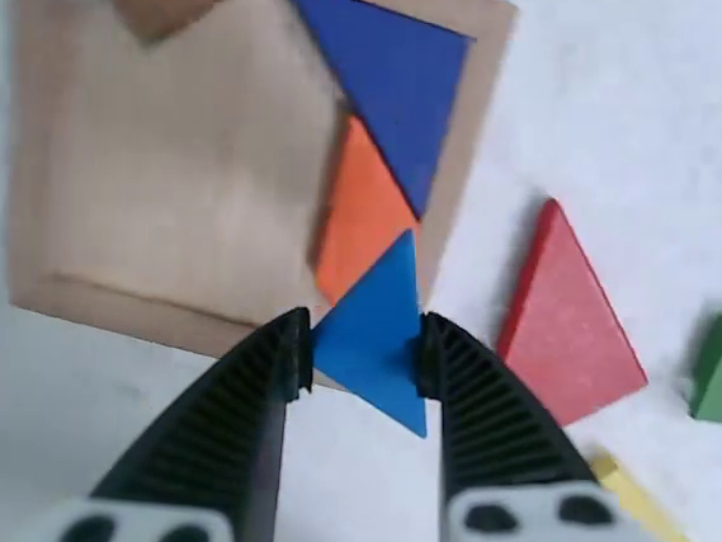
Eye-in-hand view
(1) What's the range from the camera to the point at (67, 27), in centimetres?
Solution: about 15.5cm
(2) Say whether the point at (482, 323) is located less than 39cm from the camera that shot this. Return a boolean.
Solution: true
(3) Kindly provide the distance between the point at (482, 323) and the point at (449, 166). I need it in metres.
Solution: about 0.053m
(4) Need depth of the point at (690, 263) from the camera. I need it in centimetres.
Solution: about 17.0cm
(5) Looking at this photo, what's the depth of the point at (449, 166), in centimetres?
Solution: about 15.6cm
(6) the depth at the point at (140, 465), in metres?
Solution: about 0.086m
